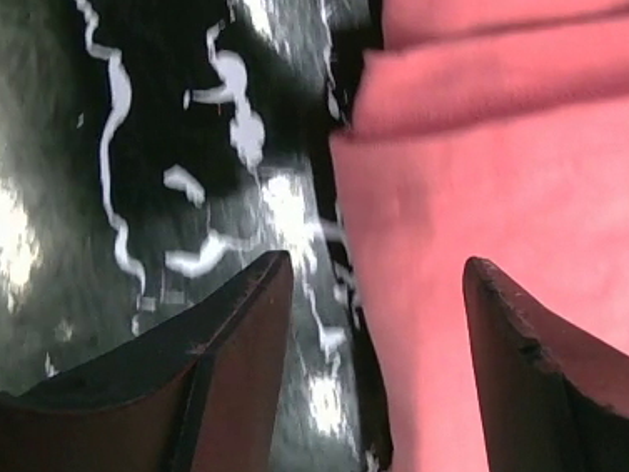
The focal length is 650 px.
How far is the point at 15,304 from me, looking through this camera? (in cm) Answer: Roughly 16.7 centimetres from the viewpoint.
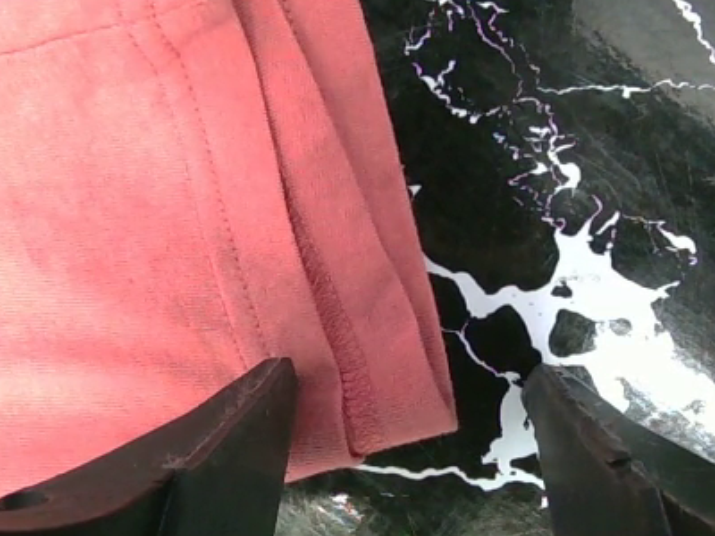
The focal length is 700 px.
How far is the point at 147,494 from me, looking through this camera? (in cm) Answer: Roughly 8.0 centimetres from the viewpoint.
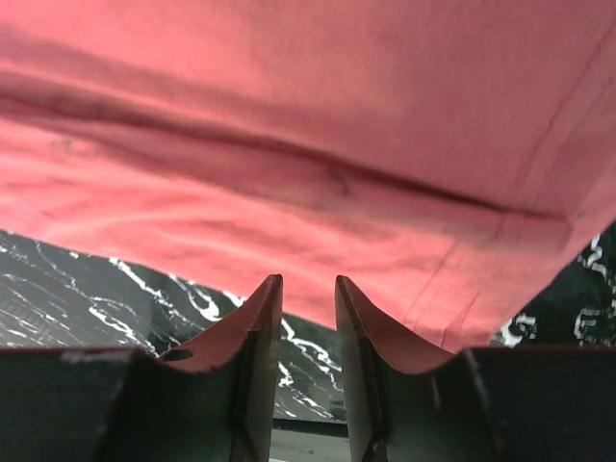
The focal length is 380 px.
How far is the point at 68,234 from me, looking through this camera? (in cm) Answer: Roughly 21.5 centimetres from the viewpoint.
